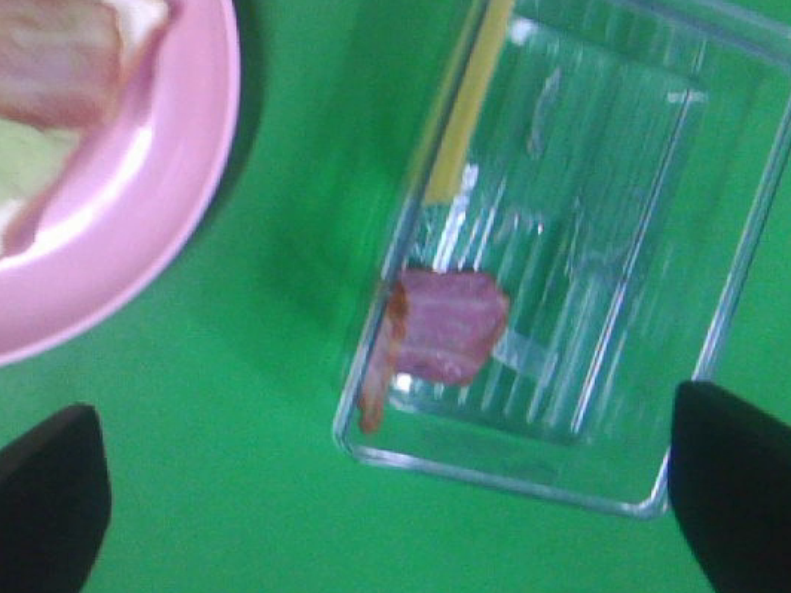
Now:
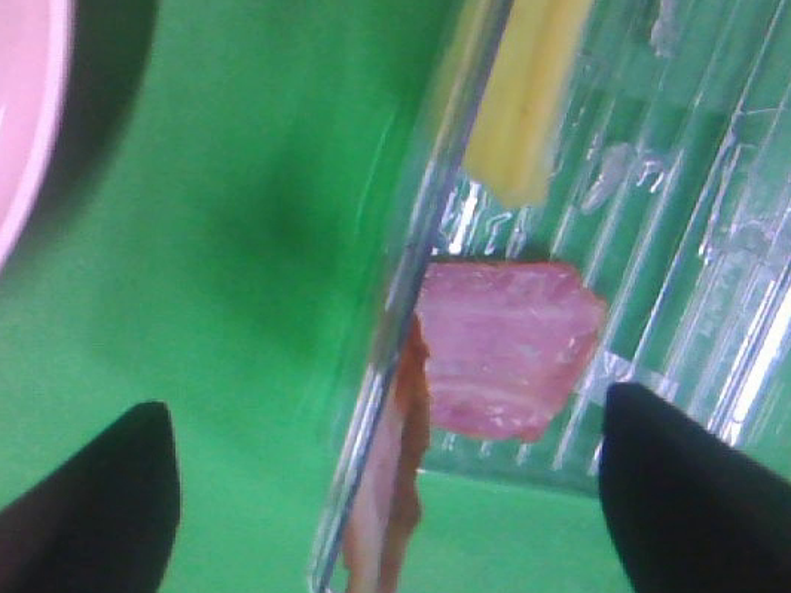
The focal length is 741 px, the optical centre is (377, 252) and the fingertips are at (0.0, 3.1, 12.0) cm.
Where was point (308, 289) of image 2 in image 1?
[330, 284]
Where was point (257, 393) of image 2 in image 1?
[295, 349]
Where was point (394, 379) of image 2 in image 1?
[388, 305]
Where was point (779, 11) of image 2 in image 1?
[599, 136]
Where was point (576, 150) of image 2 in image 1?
[489, 207]
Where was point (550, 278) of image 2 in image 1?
[475, 281]
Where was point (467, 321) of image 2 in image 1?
[426, 307]
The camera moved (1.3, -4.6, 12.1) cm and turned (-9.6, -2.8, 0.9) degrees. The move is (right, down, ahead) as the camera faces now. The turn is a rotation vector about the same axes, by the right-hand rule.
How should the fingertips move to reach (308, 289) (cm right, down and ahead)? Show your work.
In image 1: (330, 284)
Lens distortion: small
Without the rotation = (330, 284) rotated by (9.6, 2.8, -0.9) degrees = (366, 160)
Shift in y = 160 - 289 = -129 px
Pixels from centre = 160 - 252 = -92 px
Depth = (focal length · move down - pixels from centre · move ahead) / shift = (741 · (-4.6) - (-92) · 12.1) / (-129) = (-3408.6 - (-1113.2)) / (-129) = -2295.4 / (-129) = 17.8 cm
Right of the camera = (x - centre x) · depth / focal length = (308 - 377) · 17.8 / 741 = -1.7 cm
Down from the camera = (y - centre y) · depth / focal length = (289 - 252) · 17.8 / 741 = 0.9 cm
From the fingertips = (right, down, depth) - fingertips = (-1.7, 0.9, 17.8) - (0.0, 3.1, 12.0) = (-1.7, -2.2, 5.8) cm
Is that point where the fingertips would close? no
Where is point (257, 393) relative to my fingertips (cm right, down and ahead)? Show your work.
In image 1: (295, 349)
Lens distortion: small
Without the rotation = (295, 349) rotated by (9.6, 2.8, -0.9) degrees = (333, 225)
Shift in y = 225 - 393 = -168 px
Pixels from centre = 225 - 252 = -27 px
Depth = (focal length · move down - pixels from centre · move ahead) / shift = (741 · (-4.6) - (-27) · 12.1) / (-168) = (-3408.6 - (-326.7)) / (-168) = -3081.9 / (-168) = 18.3 cm
Right of the camera = (x - centre x) · depth / focal length = (257 - 377) · 18.3 / 741 = -3.0 cm
Down from the camera = (y - centre y) · depth / focal length = (393 - 252) · 18.3 / 741 = 3.5 cm
From the fingertips = (right, down, depth) - fingertips = (-3.0, 3.5, 18.3) - (0.0, 3.1, 12.0) = (-3.0, 0.4, 6.3) cm
Is that point where the fingertips would close? no
